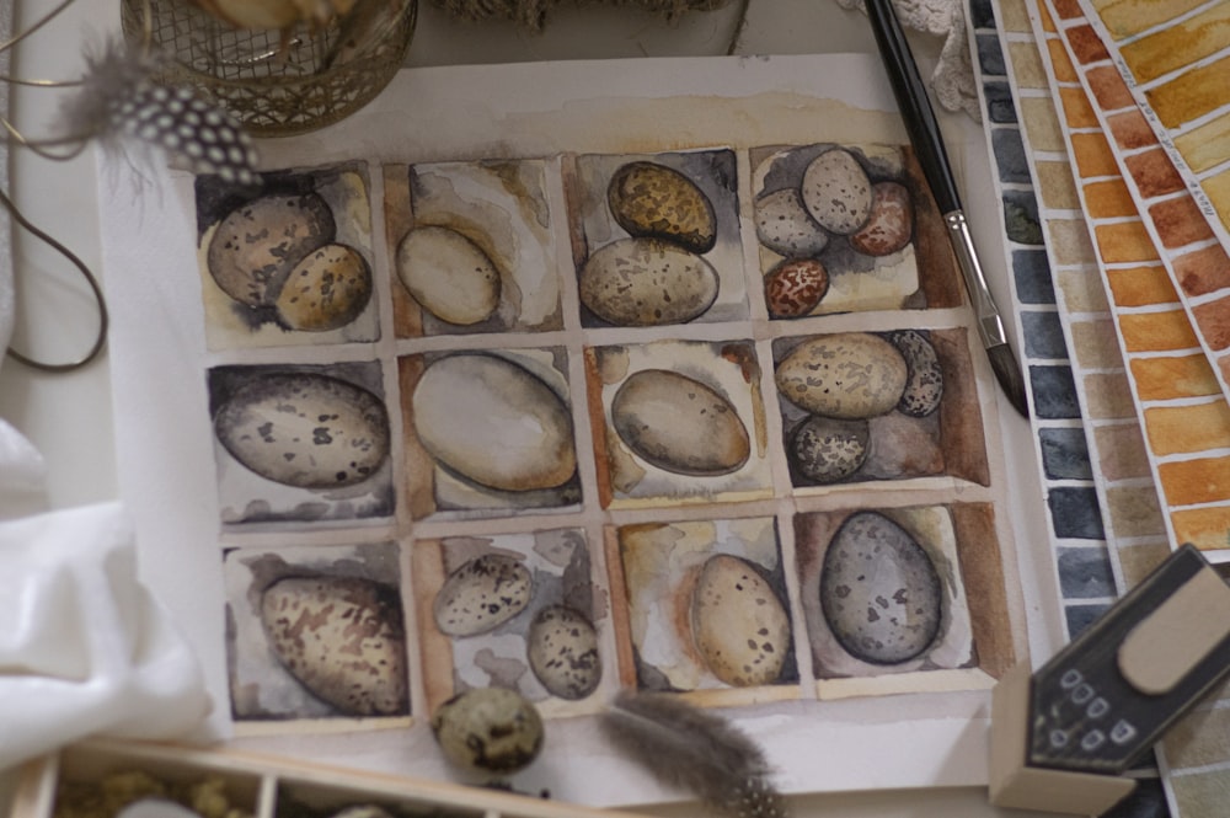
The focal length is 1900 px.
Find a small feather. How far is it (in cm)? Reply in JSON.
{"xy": [156, 117], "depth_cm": 60.0}
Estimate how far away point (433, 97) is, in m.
0.726
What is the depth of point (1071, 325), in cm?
72.0
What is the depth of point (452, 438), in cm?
69.4
